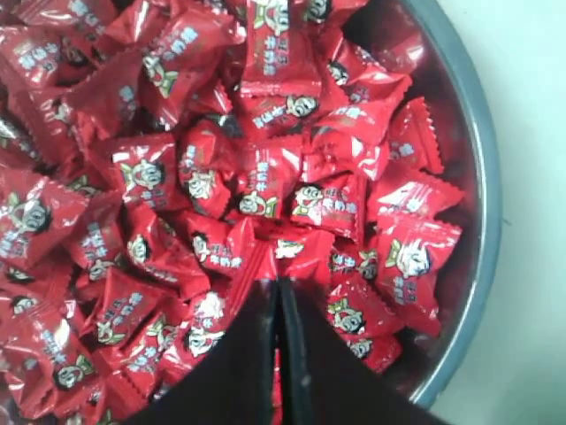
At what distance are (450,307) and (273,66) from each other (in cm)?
10.6

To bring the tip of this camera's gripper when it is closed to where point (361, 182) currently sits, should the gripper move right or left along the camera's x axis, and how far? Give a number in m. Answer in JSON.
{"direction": "right", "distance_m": 0.032}

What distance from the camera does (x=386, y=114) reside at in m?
0.15

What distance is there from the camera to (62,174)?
0.17m

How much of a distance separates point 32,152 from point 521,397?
231mm

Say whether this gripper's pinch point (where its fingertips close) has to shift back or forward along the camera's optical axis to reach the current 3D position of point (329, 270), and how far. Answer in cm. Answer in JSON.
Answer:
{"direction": "forward", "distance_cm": 5.0}

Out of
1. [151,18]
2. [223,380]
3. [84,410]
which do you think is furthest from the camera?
[84,410]

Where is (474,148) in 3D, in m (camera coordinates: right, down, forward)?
(0.064, -0.015, 0.147)

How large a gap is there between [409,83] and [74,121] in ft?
0.40

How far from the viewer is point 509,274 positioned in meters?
0.19

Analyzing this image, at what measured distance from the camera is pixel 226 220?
6.95 inches

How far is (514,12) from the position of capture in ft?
0.58

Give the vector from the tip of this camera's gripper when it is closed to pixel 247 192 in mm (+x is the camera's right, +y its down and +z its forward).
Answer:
(-13, -32, 46)

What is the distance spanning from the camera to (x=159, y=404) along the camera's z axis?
0.207ft

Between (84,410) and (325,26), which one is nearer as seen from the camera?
(325,26)

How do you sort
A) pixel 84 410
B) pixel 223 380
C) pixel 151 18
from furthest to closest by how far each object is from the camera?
pixel 84 410
pixel 151 18
pixel 223 380

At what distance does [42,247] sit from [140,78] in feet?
0.23

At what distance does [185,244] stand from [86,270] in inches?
1.54

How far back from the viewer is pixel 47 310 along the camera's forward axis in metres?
0.17

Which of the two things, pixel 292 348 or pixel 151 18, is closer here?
pixel 292 348

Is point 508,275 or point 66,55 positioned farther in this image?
point 508,275

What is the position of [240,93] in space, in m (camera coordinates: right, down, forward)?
(-0.016, -0.038, 0.167)

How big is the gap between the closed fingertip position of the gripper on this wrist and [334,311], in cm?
5.9

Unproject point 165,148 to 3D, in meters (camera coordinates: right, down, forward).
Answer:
(-0.042, -0.017, 0.160)

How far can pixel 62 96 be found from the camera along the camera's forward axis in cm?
15.0

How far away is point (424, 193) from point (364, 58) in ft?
0.18

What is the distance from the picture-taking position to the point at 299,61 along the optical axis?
0.488 feet
